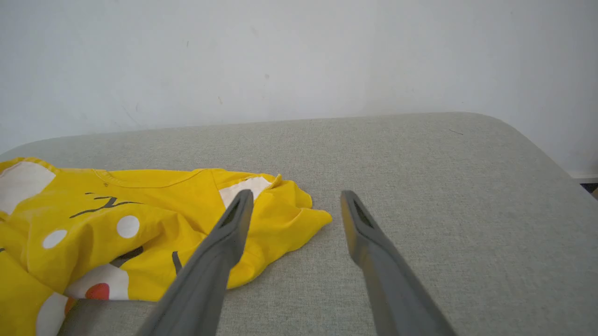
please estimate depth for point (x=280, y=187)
Its depth is about 22.9 cm.
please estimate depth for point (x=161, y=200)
Its depth is about 25.3 cm.
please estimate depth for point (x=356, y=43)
Its depth is about 45.1 cm.
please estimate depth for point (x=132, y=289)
Its depth is about 19.0 cm.
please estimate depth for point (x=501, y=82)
Its depth is about 46.7 cm.
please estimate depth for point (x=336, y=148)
Its depth is about 33.7 cm.
